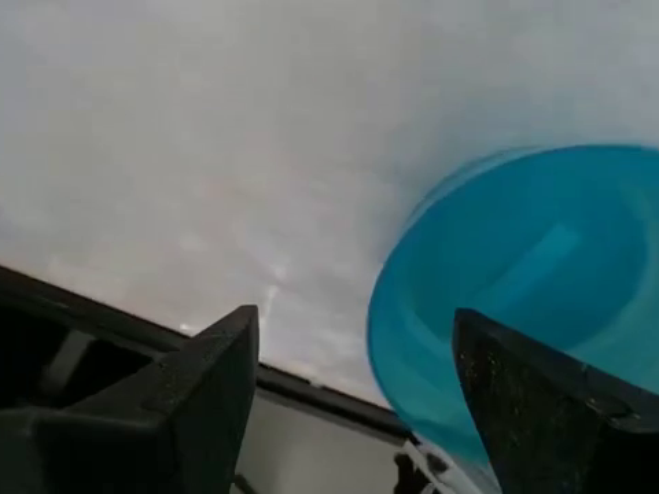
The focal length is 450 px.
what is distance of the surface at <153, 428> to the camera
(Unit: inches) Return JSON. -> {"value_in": 2.1}
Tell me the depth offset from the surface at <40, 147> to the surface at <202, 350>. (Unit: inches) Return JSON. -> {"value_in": -4.4}
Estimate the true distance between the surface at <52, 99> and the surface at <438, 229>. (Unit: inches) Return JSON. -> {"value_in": 6.7}
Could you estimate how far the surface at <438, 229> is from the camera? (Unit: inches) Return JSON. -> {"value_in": 7.3}
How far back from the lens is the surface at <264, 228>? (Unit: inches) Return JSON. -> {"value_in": 7.9}
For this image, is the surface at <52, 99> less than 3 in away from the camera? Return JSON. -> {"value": false}
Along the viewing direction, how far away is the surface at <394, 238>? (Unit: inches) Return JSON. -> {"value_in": 7.8}
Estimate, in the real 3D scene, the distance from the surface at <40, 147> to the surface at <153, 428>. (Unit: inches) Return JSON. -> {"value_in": 7.3}
